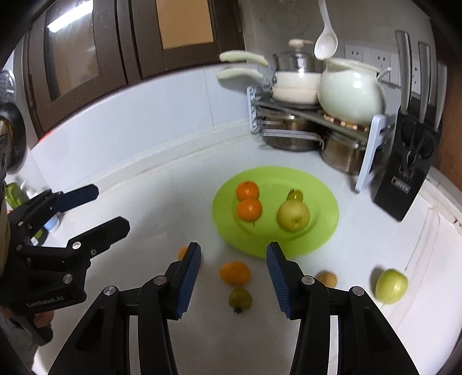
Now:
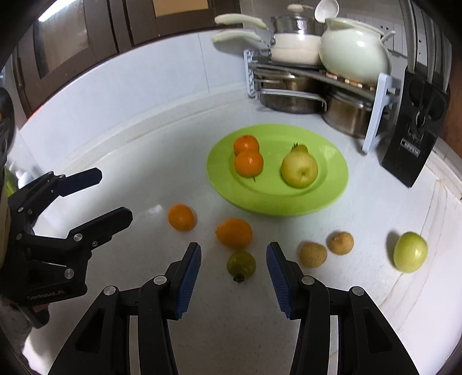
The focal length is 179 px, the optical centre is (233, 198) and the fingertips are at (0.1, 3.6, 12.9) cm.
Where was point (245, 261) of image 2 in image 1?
[243, 297]
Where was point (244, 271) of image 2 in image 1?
[242, 304]
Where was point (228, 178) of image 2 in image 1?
[230, 220]
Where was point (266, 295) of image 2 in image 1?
[260, 324]
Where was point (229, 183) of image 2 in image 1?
[231, 226]
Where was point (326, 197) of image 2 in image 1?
[316, 239]
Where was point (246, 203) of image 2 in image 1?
[246, 246]
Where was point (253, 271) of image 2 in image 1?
[250, 304]
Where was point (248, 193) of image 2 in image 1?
[248, 236]
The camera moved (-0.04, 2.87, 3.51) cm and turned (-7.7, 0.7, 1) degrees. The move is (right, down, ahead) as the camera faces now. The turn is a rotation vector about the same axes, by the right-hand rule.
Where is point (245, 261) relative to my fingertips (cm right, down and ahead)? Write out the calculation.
In image 1: (243, 297)
Lens distortion: too large to triangulate
Depth ≈ 16.0 cm
Right of the camera ≈ 1.1 cm
Down from the camera ≈ 6.0 cm
Offset = (right, down, depth) − fingertips = (1.1, 6.0, 16.0) − (0.1, 3.6, 12.9) = (1.0, 2.4, 3.1) cm
Would closing now pinch that exact spot? no
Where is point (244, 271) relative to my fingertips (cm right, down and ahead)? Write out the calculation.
In image 1: (242, 304)
Lens distortion: too large to triangulate
Depth ≈ 15.6 cm
Right of the camera ≈ 1.0 cm
Down from the camera ≈ 6.8 cm
Offset = (right, down, depth) − fingertips = (1.0, 6.8, 15.6) − (0.1, 3.6, 12.9) = (0.9, 3.2, 2.7) cm
Would closing now pinch that exact spot? no
